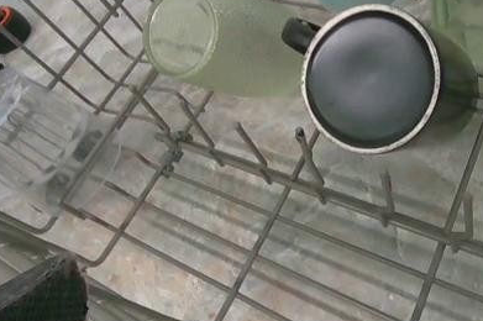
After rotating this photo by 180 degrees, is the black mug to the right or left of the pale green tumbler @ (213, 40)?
left
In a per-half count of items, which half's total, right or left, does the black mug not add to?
left
